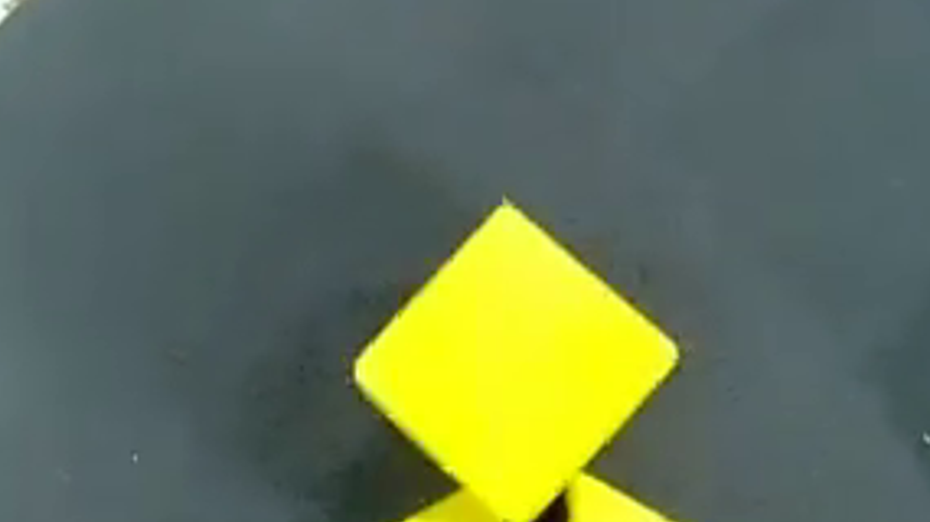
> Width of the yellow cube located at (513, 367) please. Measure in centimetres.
3.6 cm
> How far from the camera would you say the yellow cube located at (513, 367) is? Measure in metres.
Somewhere near 0.101 m.
